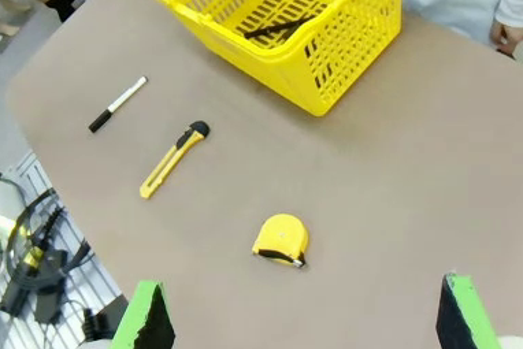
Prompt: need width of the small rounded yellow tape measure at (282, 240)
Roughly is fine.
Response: A gripper closing on the small rounded yellow tape measure at (282, 240) needs an opening of about 6 cm.

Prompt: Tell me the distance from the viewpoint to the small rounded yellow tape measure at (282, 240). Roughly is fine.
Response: Measured from the camera, the small rounded yellow tape measure at (282, 240) is 59 cm away.

